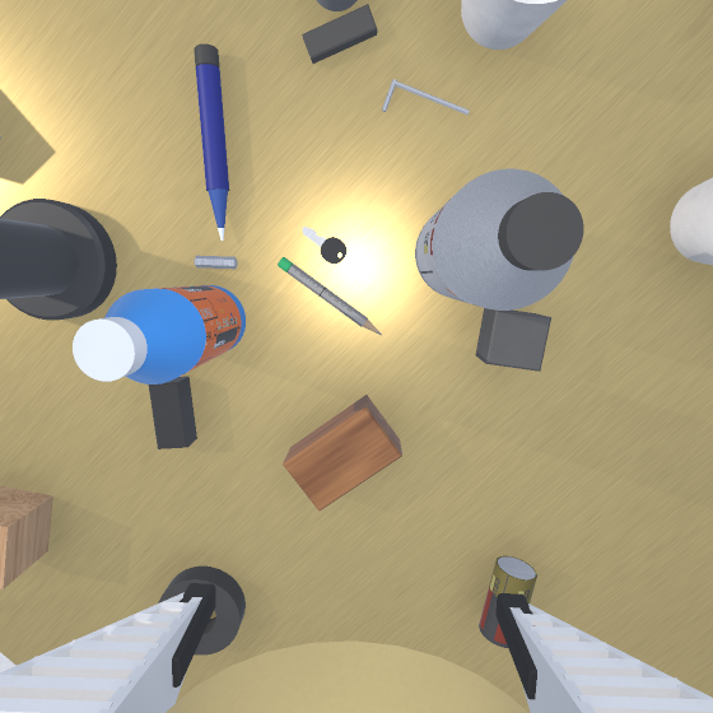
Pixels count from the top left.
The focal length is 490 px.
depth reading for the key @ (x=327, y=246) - 37.1 centimetres.
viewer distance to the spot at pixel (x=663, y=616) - 41.7 centimetres.
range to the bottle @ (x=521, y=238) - 19.2 centimetres.
